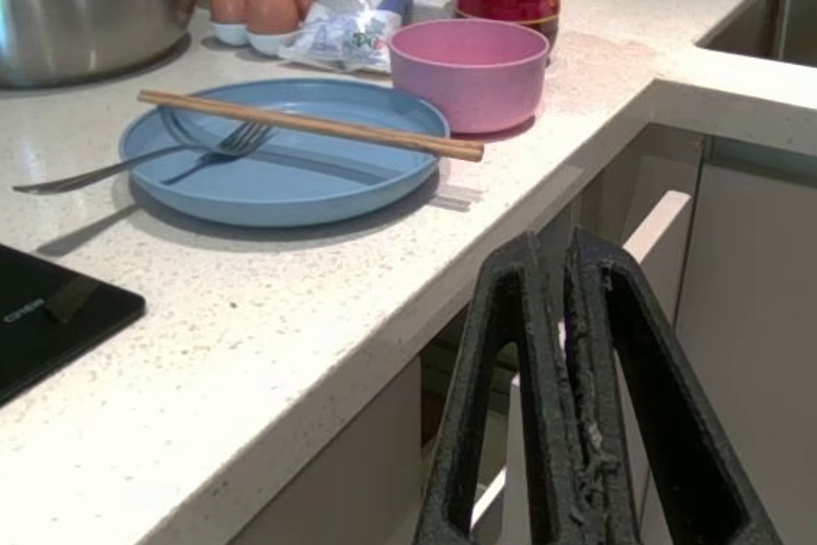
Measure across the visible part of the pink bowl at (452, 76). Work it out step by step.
True size ≈ 10.6 cm
Endpoints: (392, 73), (543, 81)
Apparent size = √((543 - 392)² + (81 - 73)²) = 151 px
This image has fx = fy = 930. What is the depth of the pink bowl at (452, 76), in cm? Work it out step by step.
Depth = focal length · true size / apparent size = 930 · 10.6 / 151 = 65.3 cm
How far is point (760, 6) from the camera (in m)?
1.082
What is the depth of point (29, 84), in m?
0.699
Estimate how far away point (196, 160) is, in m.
0.597
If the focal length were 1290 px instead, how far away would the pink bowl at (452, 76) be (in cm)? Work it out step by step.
Depth = focal length · true size / apparent size = 1290 · 10.6 / 151 = 90.6 cm
